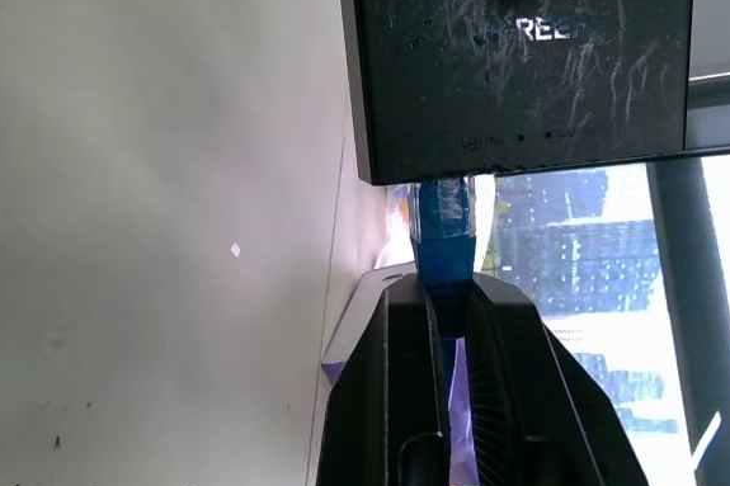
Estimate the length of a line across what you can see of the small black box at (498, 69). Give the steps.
True size ≈ 4.9 cm
Opposite edges: (349, 69), (687, 69)
Size in pixels = 687 - 349 = 338 px
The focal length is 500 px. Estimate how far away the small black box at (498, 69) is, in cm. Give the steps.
Distance = focal length · true size / size in pixels = 500 · 4.9 / 338 = 7.2 cm
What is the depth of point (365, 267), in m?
0.41
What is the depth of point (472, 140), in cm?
7.2
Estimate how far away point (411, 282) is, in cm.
8.9
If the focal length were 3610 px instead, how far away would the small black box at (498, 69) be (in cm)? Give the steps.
Distance = focal length · true size / size in pixels = 3610 · 4.9 / 338 = 52.3 cm
